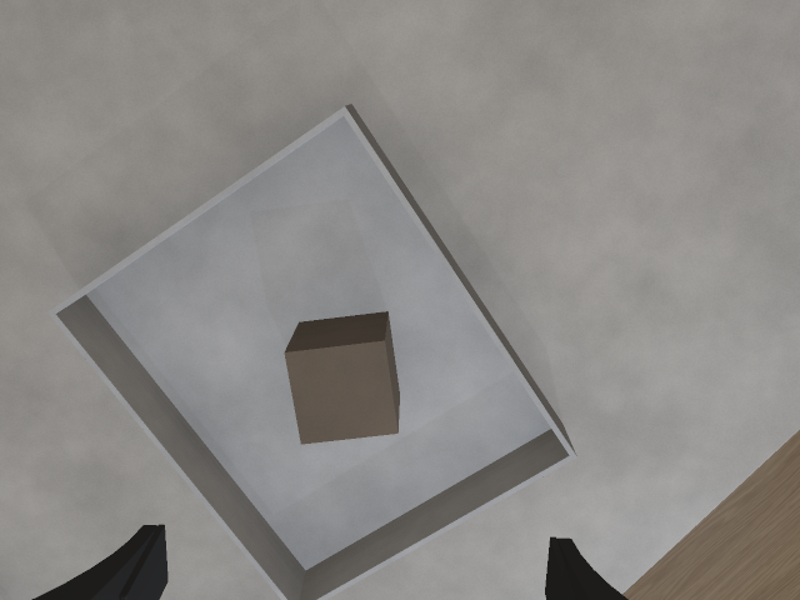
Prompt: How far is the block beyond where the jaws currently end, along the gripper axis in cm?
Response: 19.7

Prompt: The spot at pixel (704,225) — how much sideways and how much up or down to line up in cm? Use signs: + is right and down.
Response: [16.7, -3.1]

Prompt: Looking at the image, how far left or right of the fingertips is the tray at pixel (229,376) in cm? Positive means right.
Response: -8.7

